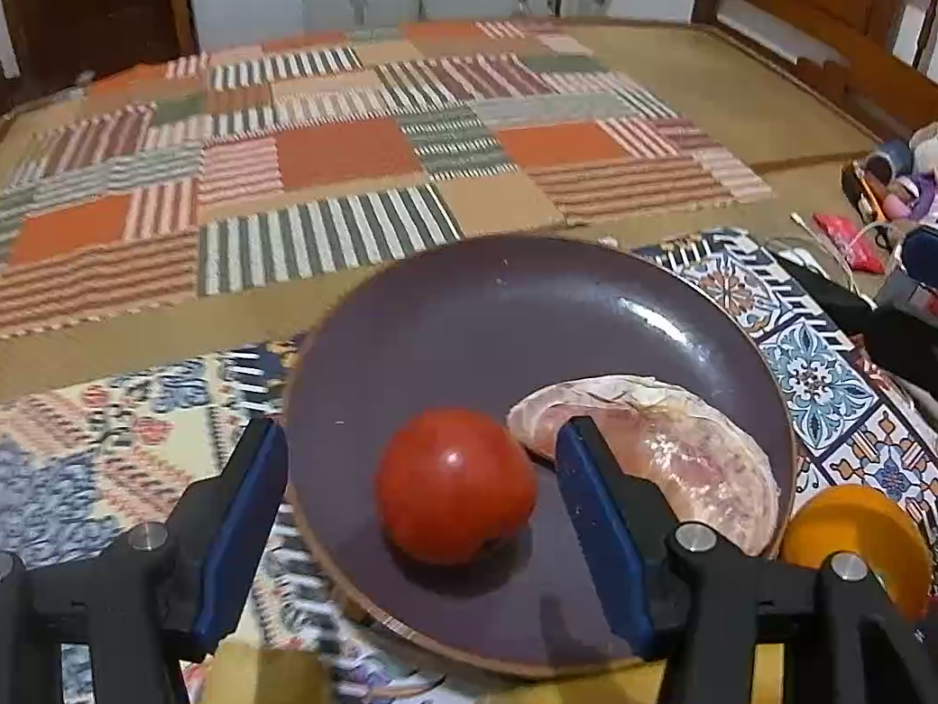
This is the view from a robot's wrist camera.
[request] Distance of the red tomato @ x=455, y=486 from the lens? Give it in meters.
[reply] 0.143
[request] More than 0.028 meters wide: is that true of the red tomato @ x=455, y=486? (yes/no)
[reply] Yes.
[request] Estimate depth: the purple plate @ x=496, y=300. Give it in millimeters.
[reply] 251
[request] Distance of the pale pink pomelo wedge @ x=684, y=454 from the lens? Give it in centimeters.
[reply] 16.7
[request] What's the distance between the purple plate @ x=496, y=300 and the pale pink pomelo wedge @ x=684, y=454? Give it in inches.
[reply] 4.4
